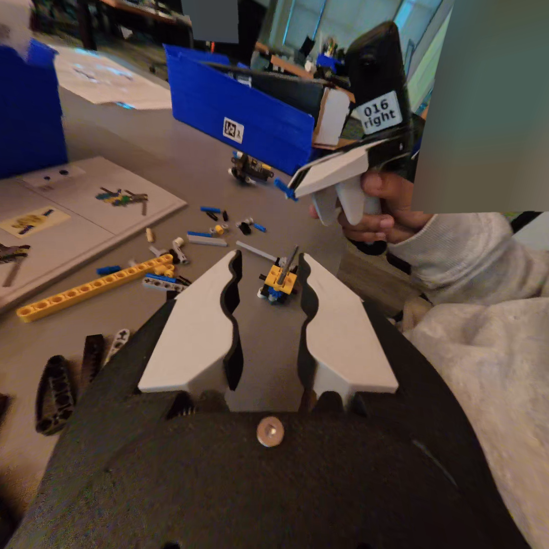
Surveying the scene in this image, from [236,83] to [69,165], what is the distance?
0.28m

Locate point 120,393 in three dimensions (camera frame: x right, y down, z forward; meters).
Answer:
(-0.041, 0.031, 0.061)

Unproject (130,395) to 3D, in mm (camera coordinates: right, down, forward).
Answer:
(-38, 32, 60)

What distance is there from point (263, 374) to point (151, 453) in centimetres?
13.4

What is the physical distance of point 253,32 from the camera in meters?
1.94

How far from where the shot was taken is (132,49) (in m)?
3.43

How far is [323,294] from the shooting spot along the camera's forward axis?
0.10 m

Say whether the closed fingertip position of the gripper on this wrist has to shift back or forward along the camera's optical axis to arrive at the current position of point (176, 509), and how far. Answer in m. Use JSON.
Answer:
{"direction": "back", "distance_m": 0.113}

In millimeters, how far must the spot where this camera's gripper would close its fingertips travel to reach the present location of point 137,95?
557

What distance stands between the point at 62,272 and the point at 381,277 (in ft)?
5.31

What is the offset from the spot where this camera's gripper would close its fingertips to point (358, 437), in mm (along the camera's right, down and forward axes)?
(18, 49, -103)

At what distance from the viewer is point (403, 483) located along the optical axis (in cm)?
4.3

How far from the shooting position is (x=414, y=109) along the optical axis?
3.82 meters

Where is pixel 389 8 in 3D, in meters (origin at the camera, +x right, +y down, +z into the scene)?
(2.188, -5.077, 4.391)

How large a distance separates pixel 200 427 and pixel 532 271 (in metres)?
0.34

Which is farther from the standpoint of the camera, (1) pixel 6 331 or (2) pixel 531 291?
(2) pixel 531 291

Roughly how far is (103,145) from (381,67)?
345mm

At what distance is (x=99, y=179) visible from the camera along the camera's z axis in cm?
25.7

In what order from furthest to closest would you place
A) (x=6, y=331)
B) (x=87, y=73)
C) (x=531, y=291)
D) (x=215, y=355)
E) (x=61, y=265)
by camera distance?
(x=87, y=73)
(x=531, y=291)
(x=61, y=265)
(x=6, y=331)
(x=215, y=355)

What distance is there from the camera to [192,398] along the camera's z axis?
0.06 m

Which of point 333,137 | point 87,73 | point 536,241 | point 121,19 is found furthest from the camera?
point 121,19

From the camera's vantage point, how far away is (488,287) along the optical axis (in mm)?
249

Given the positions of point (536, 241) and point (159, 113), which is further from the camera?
point (536, 241)

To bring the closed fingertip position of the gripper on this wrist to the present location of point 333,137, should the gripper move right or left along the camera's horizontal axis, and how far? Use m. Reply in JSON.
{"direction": "right", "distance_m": 0.110}

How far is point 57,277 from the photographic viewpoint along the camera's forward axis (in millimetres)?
171

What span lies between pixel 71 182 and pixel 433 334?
384mm

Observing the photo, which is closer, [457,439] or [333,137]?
[457,439]
